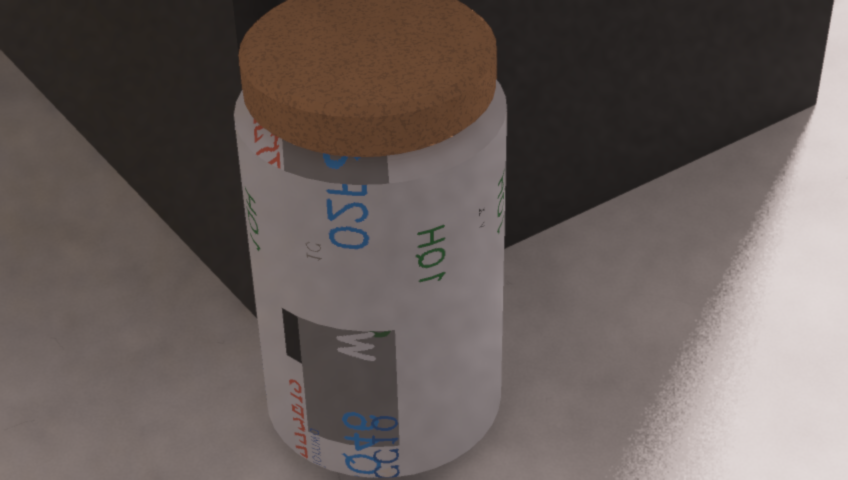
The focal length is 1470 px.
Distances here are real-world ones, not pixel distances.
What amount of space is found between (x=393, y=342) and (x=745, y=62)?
222 mm

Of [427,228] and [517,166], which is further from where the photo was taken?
[517,166]

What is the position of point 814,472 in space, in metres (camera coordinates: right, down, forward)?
(0.116, 0.069, 0.435)

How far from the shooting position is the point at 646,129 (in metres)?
0.535

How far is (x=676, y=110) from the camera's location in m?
0.540

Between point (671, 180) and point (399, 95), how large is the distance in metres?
0.219

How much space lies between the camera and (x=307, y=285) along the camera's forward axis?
0.389 meters

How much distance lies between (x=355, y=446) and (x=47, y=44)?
0.240 meters

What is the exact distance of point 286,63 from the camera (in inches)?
14.63

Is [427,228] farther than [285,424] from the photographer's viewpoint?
No

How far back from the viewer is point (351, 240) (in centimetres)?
37.5

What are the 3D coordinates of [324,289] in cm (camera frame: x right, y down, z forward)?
(-2.6, 1.3, 38.7)

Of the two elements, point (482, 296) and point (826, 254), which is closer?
point (482, 296)

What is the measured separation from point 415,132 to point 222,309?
0.161 metres

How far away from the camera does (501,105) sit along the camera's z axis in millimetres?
389

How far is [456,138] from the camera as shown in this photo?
14.63 inches

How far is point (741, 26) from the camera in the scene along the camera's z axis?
538mm
